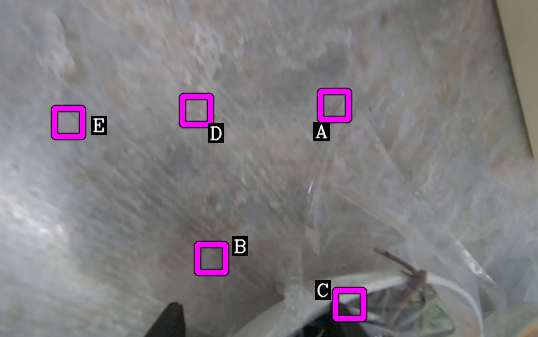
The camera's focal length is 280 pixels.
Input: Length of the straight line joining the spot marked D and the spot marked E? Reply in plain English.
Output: Measured point to point, the spot marked D and the spot marked E are 40 mm apart.
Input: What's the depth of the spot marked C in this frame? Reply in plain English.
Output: As far as I can tell, the spot marked C is 113 mm from the camera.
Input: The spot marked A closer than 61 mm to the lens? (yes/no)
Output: No.
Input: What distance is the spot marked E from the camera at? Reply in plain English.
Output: The distance from the camera to the spot marked E comes out to 86 mm.
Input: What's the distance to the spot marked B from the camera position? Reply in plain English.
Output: The spot marked B lies at roughly 126 mm from the camera.
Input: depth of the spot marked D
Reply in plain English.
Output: The distance from the camera to the spot marked D is 101 mm.
